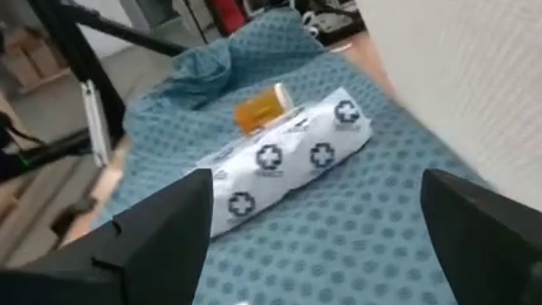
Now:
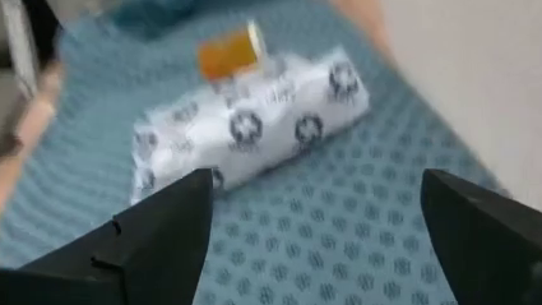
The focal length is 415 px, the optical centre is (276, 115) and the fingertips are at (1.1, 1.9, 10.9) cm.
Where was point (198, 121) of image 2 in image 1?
[231, 158]
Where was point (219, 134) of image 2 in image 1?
[247, 164]
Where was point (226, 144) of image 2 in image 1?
[253, 172]
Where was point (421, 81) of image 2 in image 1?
[420, 110]
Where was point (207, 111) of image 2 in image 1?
[239, 150]
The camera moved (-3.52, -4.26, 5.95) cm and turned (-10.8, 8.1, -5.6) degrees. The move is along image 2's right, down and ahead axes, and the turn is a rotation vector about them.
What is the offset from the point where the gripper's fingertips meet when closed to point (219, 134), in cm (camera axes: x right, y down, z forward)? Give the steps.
In image 1: (247, 164)
Lens distortion: small
Corrected for the turn = (247, 164) rotated by (10.8, -8.1, 5.6) degrees = (186, 80)
Disparity in y = 80 − 134 = -54 px
Pixels from centre = 80 − 115 = -35 px
Depth = (focal length × move down − pixels from centre × move ahead) ÷ disparity = (415 × (-4.26) − (-35) × 5.95) ÷ (-54) = (-1767.9 − (-208.25)) ÷ (-54) = -1559.65 ÷ (-54) = 28.9 cm
Right of the camera = (x − centre x) × depth ÷ focal length = (219 − 276) × 28.9 ÷ 415 = -4.0 cm
Down from the camera = (y − centre y) × depth ÷ focal length = (134 − 115) × 28.9 ÷ 415 = 1.3 cm
Offset = (right, down, depth) − fingertips = (-4.0, 1.3, 28.9) − (1.1, 1.9, 10.9) = (-5.1, -0.6, 18.0) cm
Between the fingers? no
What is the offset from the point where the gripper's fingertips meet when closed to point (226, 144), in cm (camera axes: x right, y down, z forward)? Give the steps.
In image 1: (253, 172)
Lens distortion: small
Corrected for the turn = (253, 172) rotated by (10.8, -8.1, 5.6) degrees = (192, 88)
Disparity in y = 88 − 144 = -56 px
Pixels from centre = 88 − 115 = -27 px
Depth = (focal length × move down − pixels from centre × move ahead) ÷ disparity = (415 × (-4.26) − (-27) × 5.95) ÷ (-56) = (-1767.9 − (-160.65)) ÷ (-56) = -1607.25 ÷ (-56) = 28.7 cm
Right of the camera = (x − centre x) × depth ÷ focal length = (226 − 276) × 28.7 ÷ 415 = -3.5 cm
Down from the camera = (y − centre y) × depth ÷ focal length = (144 − 115) × 28.7 ÷ 415 = 2.0 cm
Offset = (right, down, depth) − fingertips = (-3.5, 2.0, 28.7) − (1.1, 1.9, 10.9) = (-4.6, 0.1, 17.8) cm
Between the fingers? no
